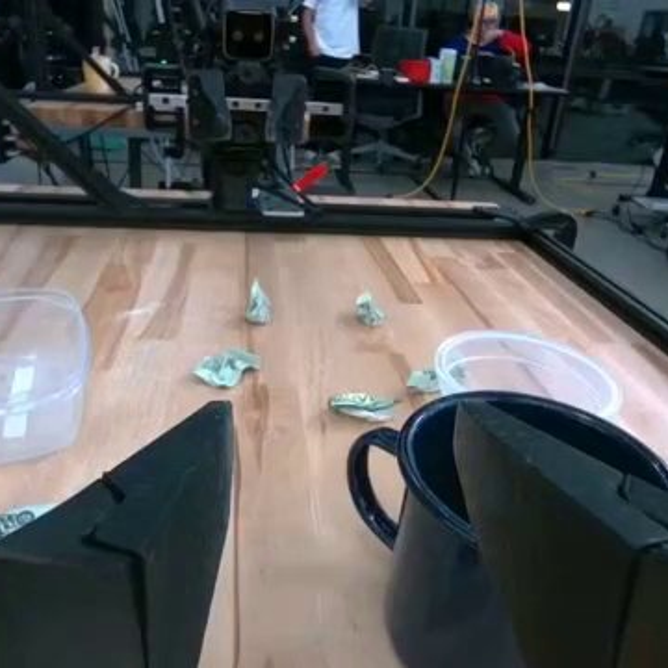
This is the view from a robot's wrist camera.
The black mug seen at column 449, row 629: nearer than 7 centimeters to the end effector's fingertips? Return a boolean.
false

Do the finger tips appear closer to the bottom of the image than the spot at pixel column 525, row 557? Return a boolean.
false

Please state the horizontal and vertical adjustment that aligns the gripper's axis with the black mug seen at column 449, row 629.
right: 4.3 centimeters, down: 12.1 centimeters

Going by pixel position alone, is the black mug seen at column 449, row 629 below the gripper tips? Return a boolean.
true

